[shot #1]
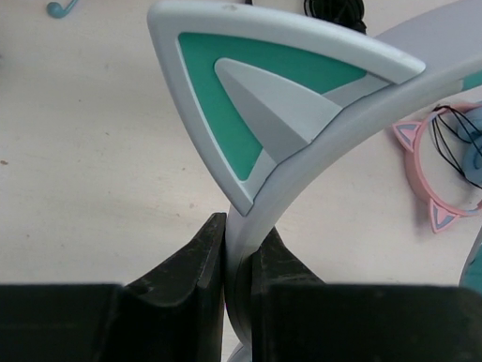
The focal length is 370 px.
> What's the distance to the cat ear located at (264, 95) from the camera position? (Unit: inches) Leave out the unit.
3.0
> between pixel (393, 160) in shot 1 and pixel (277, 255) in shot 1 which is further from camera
pixel (393, 160) in shot 1
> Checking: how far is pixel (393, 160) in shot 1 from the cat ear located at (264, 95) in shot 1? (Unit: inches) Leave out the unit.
20.8
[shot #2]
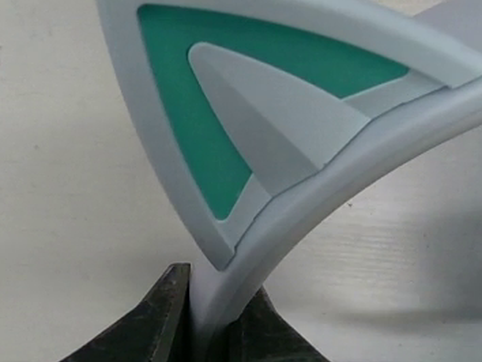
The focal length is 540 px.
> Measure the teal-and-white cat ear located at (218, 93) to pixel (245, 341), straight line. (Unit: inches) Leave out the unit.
1.7
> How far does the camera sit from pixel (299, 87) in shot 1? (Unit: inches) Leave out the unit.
3.0
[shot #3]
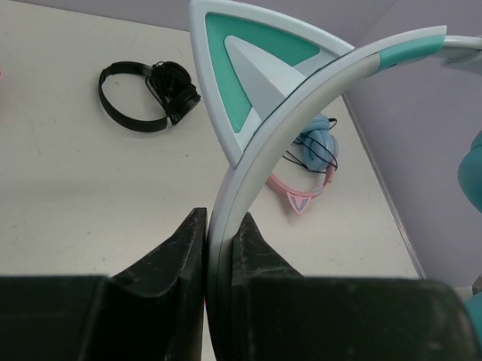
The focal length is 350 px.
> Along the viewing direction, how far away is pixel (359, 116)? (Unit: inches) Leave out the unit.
38.6
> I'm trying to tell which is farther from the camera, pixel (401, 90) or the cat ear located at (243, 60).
pixel (401, 90)
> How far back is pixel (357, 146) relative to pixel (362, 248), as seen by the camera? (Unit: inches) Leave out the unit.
5.6
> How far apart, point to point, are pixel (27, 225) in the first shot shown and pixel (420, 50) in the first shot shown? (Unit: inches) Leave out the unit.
16.1
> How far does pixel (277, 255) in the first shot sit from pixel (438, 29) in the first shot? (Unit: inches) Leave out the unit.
2.6
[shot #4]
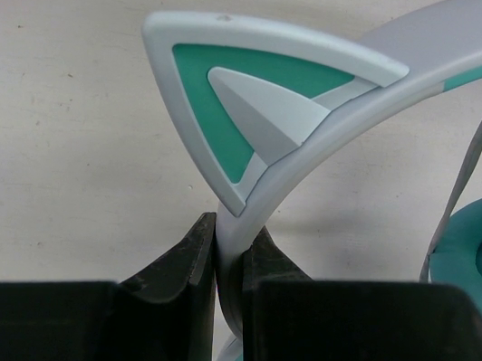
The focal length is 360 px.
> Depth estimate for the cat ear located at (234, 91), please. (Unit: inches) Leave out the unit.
3.0
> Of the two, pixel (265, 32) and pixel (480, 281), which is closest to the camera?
pixel (265, 32)
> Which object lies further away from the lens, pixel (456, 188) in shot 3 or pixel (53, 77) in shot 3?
pixel (456, 188) in shot 3
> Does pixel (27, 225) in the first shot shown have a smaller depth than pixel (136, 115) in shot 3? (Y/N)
Y.
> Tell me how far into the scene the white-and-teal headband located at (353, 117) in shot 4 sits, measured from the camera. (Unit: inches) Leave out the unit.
2.9
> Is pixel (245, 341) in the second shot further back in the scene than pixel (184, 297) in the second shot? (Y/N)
N.
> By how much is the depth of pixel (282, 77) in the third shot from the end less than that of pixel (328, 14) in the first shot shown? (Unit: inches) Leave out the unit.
16.3
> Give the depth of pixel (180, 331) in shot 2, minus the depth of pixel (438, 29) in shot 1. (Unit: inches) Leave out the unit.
1.2
